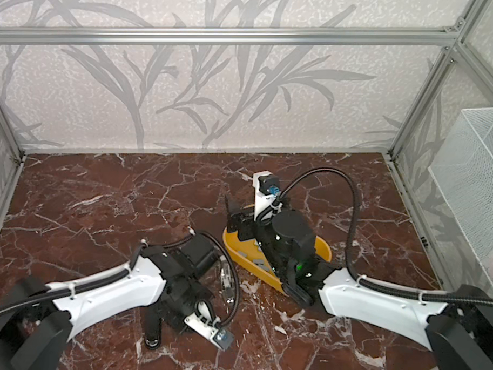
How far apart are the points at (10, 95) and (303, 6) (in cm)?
80.3
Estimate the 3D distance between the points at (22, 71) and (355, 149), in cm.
101.9
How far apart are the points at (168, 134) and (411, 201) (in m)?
0.753
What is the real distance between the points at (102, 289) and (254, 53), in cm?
75.2
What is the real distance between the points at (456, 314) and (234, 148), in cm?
83.7
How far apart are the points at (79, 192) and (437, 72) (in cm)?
101.7
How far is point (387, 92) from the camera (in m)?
1.128
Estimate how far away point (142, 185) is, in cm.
115.6
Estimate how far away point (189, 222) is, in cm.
107.5
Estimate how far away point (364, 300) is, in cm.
56.4
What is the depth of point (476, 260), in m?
0.782
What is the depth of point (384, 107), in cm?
117.1
